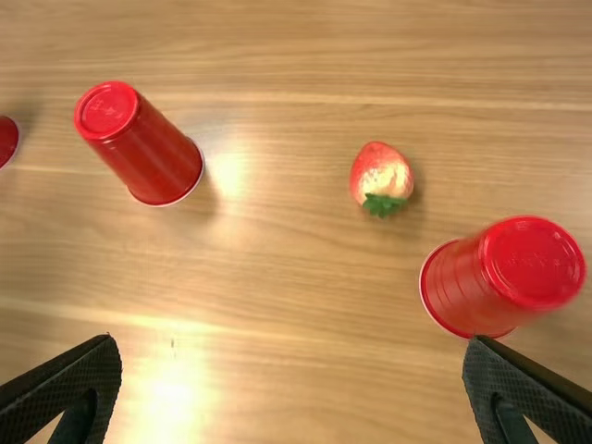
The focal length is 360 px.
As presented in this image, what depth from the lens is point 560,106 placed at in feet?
1.252

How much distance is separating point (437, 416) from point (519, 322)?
0.116 m

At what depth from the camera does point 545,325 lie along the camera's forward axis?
1.039ft

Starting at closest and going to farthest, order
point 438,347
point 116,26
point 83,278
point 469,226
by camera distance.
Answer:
point 438,347 < point 469,226 < point 83,278 < point 116,26

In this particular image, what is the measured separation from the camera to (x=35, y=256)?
1.340 ft

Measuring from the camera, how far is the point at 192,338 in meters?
0.354

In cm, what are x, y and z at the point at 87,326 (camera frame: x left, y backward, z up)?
(21.2, -37.3, -10.7)

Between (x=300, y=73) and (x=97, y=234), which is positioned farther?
(x=300, y=73)

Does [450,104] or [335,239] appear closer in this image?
[335,239]

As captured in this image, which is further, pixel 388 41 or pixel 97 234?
pixel 388 41

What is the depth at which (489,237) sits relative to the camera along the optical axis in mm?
237

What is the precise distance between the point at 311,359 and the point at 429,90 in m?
0.322

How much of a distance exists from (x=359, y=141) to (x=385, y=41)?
5.77 inches

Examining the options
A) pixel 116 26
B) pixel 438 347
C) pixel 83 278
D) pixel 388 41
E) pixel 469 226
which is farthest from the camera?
pixel 116 26

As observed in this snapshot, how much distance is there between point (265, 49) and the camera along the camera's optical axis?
0.461 meters

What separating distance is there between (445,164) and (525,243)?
16.5 centimetres

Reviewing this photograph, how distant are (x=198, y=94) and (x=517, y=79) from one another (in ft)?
1.231

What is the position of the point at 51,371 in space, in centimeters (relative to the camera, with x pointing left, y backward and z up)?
(4.8, -7.1, -3.0)

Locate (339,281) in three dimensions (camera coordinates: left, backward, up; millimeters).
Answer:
(-49, -353, -57)

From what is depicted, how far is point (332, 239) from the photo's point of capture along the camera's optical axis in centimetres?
36.8

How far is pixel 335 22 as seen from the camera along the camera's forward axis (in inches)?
18.13

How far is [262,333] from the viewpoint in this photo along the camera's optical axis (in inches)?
13.66

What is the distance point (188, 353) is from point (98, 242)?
166 mm
